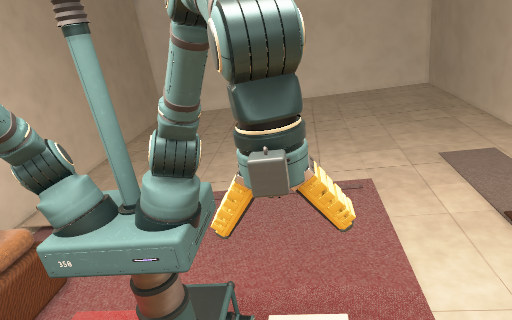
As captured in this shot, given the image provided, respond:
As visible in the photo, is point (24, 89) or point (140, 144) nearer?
point (24, 89)

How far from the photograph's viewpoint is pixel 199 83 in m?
0.653

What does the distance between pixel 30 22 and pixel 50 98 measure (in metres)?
0.811

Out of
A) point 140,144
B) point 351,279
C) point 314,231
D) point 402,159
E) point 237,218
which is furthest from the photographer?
point 140,144

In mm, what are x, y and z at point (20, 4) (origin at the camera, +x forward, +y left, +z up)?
(3480, 2455, 1621)

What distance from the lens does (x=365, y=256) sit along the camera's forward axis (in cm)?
204.5

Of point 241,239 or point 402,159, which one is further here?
point 402,159

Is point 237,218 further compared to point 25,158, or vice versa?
point 25,158

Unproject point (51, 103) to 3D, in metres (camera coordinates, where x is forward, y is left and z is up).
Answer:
(3.770, 2.310, 0.638)

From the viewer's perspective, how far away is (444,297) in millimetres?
1704

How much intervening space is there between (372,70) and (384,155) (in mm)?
3026

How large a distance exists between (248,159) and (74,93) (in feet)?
14.980

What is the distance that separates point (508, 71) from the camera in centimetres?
353.7

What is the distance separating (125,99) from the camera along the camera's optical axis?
5.320m

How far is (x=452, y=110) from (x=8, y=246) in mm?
4779

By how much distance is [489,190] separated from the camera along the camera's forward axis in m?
2.497

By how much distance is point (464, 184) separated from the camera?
104.51 inches

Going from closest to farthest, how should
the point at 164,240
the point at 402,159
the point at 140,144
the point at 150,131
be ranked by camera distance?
the point at 164,240 → the point at 402,159 → the point at 140,144 → the point at 150,131

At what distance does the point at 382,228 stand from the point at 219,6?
2.274 metres

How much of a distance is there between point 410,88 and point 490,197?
3.728m

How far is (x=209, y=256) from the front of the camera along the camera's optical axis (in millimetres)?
2282

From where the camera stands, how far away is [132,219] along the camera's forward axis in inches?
34.27

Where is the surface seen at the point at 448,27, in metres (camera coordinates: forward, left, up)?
(4.858, -2.801, 1.928)
